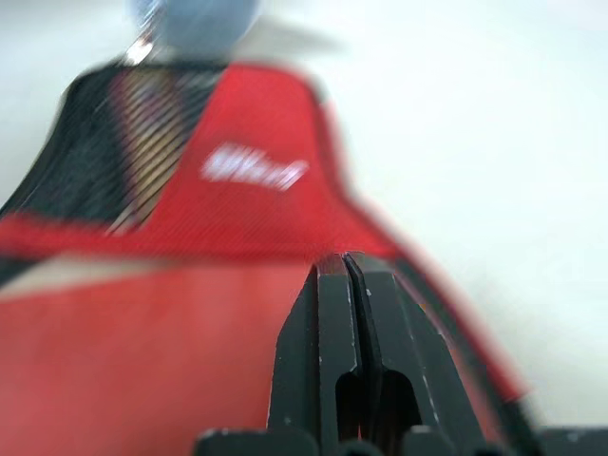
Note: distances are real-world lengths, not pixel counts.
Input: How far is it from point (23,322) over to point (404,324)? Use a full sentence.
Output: The real-world distance between point (23,322) and point (404,324) is approximately 12.5 centimeters.
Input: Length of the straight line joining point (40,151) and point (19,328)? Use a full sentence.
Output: The distance from point (40,151) to point (19,328) is 8.2 centimeters.
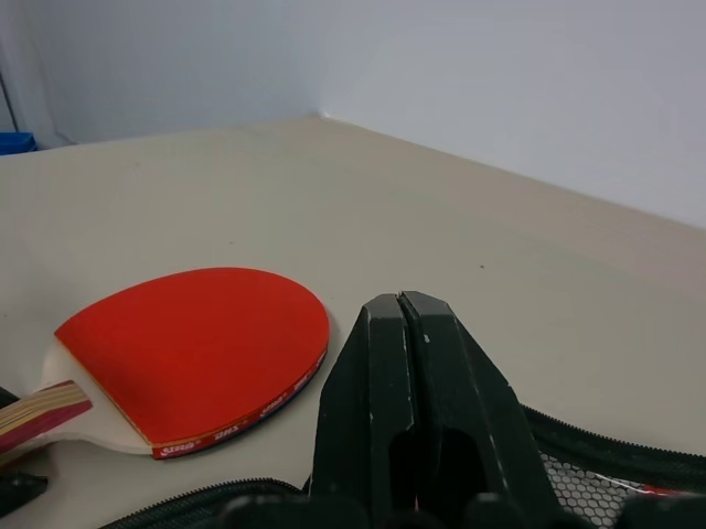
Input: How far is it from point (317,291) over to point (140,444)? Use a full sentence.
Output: The real-world distance between point (317,291) and point (140,444) is approximately 16.4 centimeters.
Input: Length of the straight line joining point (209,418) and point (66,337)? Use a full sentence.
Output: The distance from point (209,418) to point (66,337) is 11.0 centimeters.
